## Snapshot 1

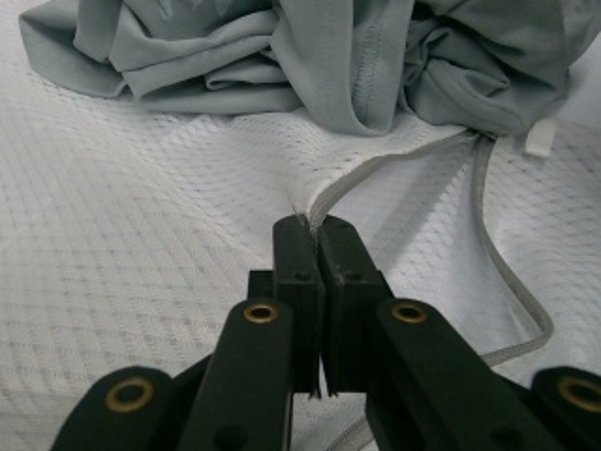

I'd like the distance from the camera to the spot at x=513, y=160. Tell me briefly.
Somewhere near 19.9cm.

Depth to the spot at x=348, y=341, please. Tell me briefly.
About 7.7cm.

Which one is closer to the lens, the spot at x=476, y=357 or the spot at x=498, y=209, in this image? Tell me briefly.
The spot at x=476, y=357.

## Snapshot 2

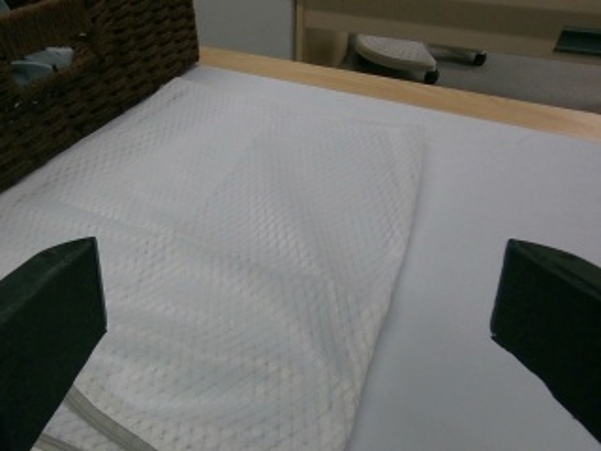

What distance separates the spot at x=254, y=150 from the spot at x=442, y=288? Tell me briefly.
I get 18.2cm.

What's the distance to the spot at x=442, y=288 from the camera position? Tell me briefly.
24.4cm.

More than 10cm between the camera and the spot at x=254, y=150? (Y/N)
Y

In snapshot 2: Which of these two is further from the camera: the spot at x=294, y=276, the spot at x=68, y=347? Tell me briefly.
The spot at x=294, y=276, it's more distant.

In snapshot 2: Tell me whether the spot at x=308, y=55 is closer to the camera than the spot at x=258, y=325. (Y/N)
N

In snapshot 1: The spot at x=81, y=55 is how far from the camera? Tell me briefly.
About 21.5cm from the camera.

